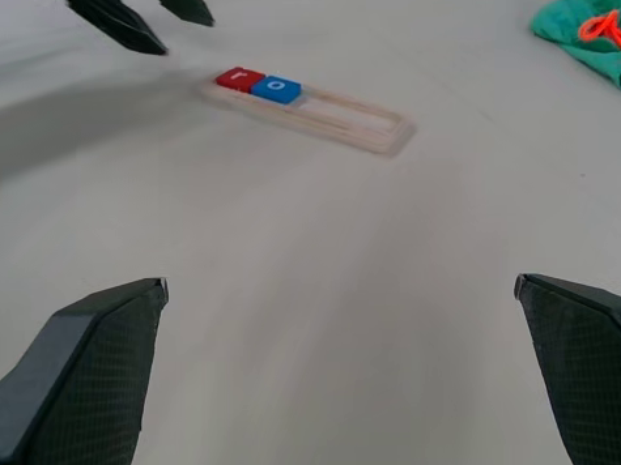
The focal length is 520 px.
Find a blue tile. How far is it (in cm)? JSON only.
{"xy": [281, 90], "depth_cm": 42.9}
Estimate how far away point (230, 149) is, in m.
0.367
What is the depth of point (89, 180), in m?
0.332
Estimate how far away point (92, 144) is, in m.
0.365
